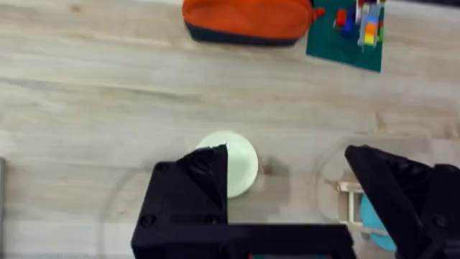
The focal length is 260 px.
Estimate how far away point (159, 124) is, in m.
0.458
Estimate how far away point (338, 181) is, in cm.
48.0
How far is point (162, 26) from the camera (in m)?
0.496
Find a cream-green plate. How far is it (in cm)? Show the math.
Position in the image: (233, 162)
Opposite edges: (213, 131), (250, 187)
Span in pixels = √((250 − 213)² + (187 − 131)²) = 67 px
Real span ≈ 11.7 cm
Depth = focal length × real span / span in pixels = 260 × 11.7 / 67 = 45.4 cm
